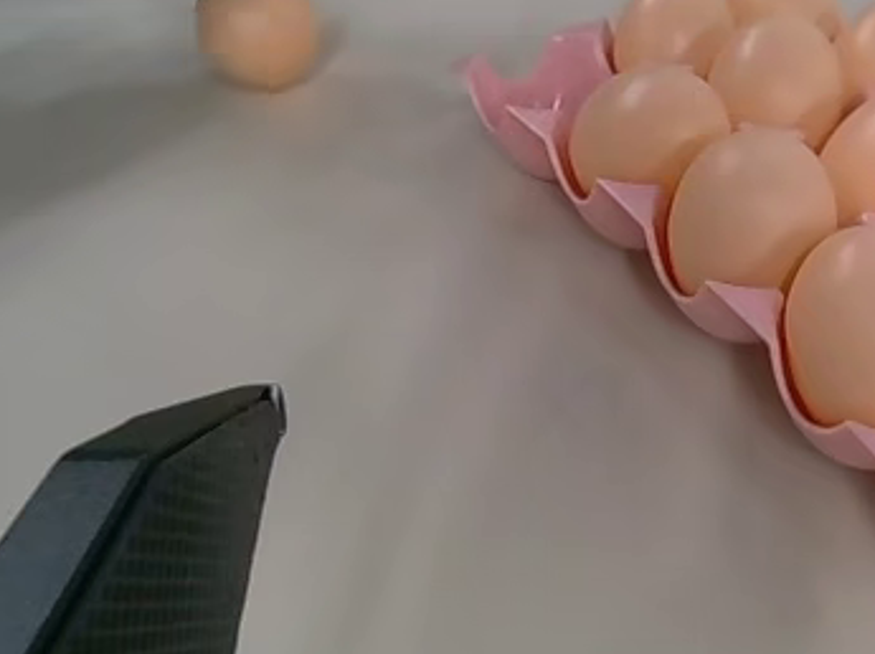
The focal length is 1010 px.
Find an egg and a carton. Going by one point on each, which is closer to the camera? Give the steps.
Egg: pixel (257, 31), depth ≈ 32.7 cm
Carton: pixel (518, 110), depth ≈ 29.1 cm
Compare the depths: 29.1 < 32.7
Closer: carton
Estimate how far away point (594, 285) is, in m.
0.285
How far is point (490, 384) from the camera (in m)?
0.256
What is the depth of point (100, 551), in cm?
6.6
